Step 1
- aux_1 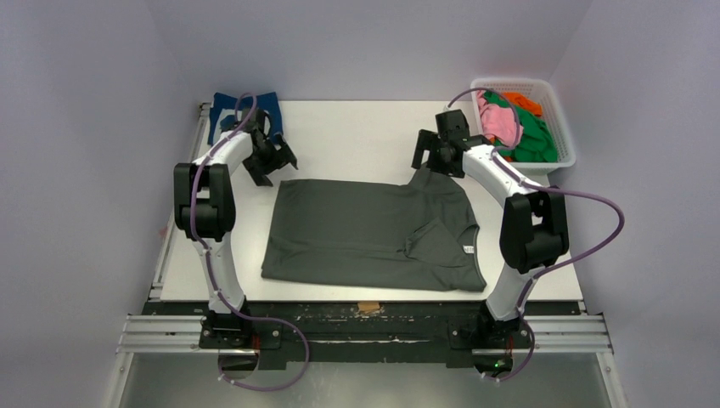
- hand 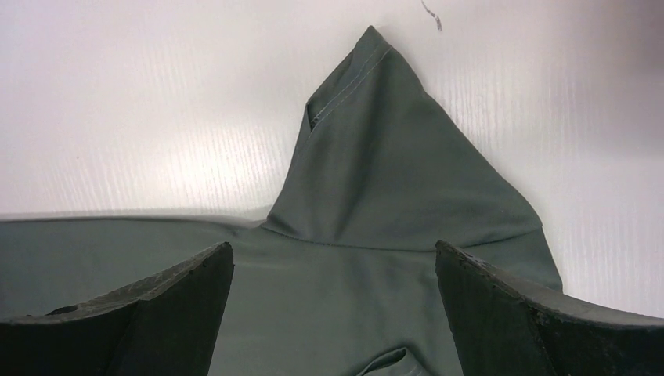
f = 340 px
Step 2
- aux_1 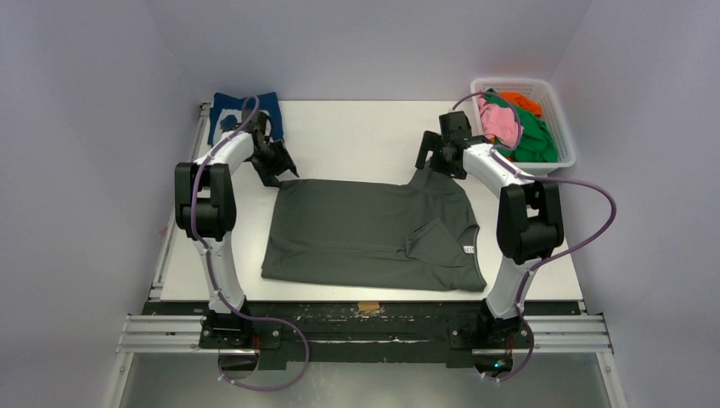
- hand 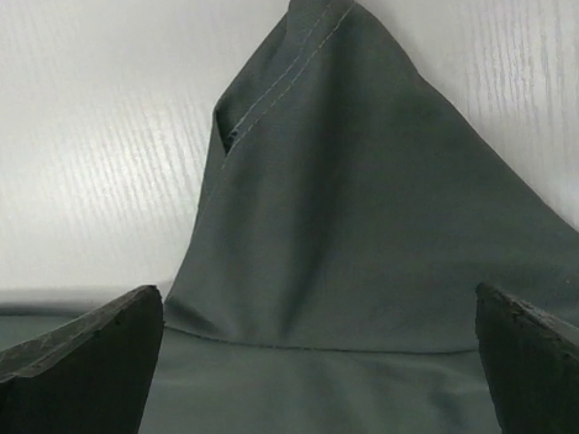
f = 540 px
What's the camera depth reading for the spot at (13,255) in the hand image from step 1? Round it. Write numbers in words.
eleven inches
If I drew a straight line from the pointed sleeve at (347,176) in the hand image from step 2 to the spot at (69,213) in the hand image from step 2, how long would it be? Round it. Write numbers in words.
five inches
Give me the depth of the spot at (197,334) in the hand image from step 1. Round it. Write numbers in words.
four inches
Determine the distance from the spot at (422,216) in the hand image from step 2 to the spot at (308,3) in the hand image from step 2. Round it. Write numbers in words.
three inches
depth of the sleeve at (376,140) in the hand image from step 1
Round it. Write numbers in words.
nine inches
